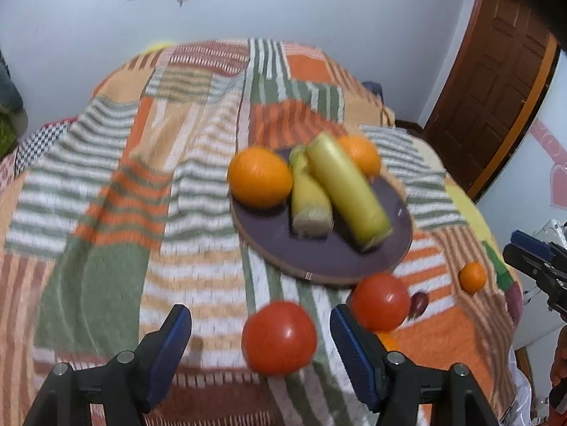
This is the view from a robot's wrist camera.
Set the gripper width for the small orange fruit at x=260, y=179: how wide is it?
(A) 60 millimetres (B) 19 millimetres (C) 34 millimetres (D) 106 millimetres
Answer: (A) 60 millimetres
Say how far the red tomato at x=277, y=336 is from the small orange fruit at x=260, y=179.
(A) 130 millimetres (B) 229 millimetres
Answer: (A) 130 millimetres
